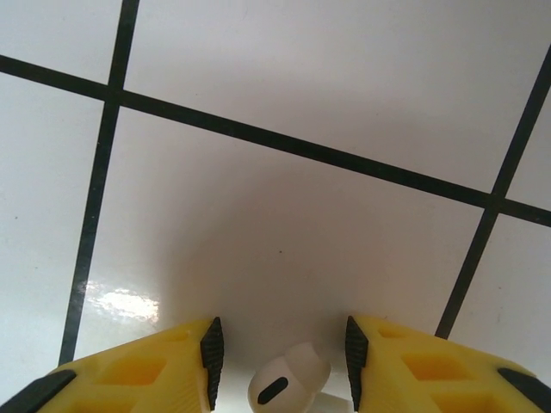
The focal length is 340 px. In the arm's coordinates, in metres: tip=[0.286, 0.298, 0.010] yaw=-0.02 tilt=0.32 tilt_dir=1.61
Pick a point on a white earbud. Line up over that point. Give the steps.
White earbud: pixel (288, 383)
Going straight down, the gripper lands at: (282, 333)
Offset right in the picture ≈ 0.002 m
Offset up in the picture ≈ -0.010 m
Picture right, in the arm's axes = (cos(yaw), sin(yaw)) = (cos(-0.02), sin(-0.02)) = (1.000, -0.020)
Picture up, in the arm's axes = (-sin(yaw), cos(yaw)) = (0.020, 1.000)
Move = offset right × picture right + offset up × picture up = 0.002 × (1.000, -0.020) + (-0.010) × (0.020, 1.000) = (0.002, -0.010) m
New position = tip + move = (0.286, 0.298) + (0.002, -0.010) = (0.288, 0.288) m
Length of the move = √(0.002² + (-0.010)²) = 0.010 m
Already lined up (within 0.02 m)? 0.010 < 0.02, so yes
